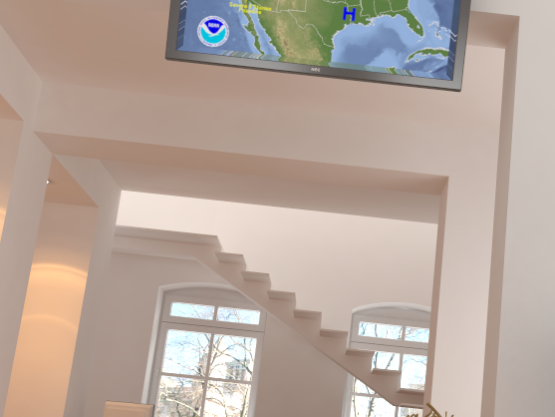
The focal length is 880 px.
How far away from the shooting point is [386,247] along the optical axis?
10.5 m

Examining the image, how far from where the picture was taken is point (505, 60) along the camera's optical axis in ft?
14.9

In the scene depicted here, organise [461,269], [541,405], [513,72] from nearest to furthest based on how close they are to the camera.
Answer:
[541,405], [513,72], [461,269]

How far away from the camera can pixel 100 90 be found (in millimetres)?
6941

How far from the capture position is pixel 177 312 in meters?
12.6

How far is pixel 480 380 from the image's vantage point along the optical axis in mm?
6178

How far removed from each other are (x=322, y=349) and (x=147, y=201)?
290cm

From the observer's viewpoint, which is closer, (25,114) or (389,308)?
(25,114)

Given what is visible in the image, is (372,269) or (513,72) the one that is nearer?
(513,72)

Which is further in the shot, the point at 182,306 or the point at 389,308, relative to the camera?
the point at 182,306

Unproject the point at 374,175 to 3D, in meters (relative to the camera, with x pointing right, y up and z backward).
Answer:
(0.75, 0.26, -6.82)

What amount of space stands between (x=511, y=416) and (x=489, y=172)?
3.16m

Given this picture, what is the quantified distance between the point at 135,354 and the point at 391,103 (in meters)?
5.20

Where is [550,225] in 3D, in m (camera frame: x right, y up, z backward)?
(1.25, -0.08, -3.97)

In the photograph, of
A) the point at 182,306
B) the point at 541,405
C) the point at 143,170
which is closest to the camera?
the point at 541,405

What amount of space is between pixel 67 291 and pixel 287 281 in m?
2.83

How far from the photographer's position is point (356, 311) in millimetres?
10642

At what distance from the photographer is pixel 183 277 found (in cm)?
1055

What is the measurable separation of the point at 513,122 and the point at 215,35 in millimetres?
1454

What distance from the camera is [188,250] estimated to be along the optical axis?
9948 mm

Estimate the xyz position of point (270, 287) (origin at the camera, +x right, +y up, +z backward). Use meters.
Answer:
(-0.08, -0.88, -9.78)

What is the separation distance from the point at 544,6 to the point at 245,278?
5921 mm

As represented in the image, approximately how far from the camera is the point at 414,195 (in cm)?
848
